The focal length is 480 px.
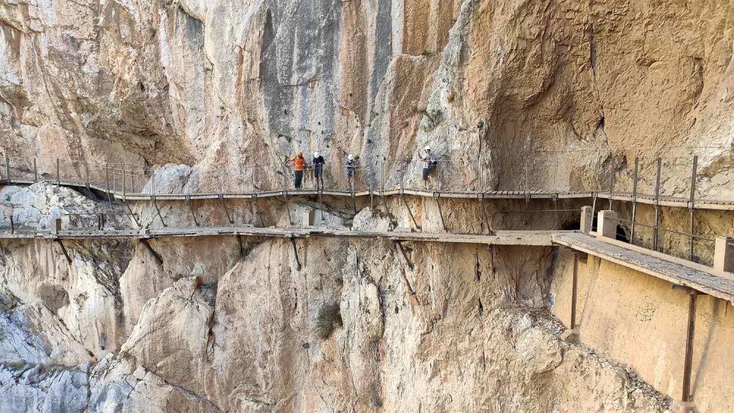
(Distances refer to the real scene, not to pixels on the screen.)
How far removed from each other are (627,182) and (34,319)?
880 inches

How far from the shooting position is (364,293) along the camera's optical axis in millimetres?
15250

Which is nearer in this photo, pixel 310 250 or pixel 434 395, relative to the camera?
pixel 434 395

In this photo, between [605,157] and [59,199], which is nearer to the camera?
[605,157]

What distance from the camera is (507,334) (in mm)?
12414

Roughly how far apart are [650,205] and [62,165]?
23.6 m

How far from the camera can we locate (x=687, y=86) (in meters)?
11.8

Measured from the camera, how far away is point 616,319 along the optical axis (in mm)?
10297

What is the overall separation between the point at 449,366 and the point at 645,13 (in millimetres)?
10478

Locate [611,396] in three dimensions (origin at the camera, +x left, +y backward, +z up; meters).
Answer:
(-4.90, -9.62, -3.81)

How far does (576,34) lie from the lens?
12.8m

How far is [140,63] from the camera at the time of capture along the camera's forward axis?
1995cm

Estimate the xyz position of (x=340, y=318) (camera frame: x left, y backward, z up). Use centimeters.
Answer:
(86, -1588, -371)

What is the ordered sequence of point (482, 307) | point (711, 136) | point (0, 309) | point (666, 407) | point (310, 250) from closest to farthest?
point (666, 407) → point (711, 136) → point (482, 307) → point (310, 250) → point (0, 309)

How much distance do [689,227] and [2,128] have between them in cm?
2749

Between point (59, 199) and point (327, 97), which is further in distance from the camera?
point (59, 199)

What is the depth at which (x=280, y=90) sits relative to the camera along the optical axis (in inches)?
660

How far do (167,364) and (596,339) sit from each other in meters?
13.7

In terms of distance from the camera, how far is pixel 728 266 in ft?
26.9

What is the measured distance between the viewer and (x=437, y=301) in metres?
13.6

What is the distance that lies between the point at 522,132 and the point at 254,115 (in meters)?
9.09

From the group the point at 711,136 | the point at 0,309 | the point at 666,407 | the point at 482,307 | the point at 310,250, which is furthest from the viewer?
the point at 0,309

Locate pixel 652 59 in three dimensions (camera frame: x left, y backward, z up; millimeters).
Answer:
(-7354, -12383, 3775)
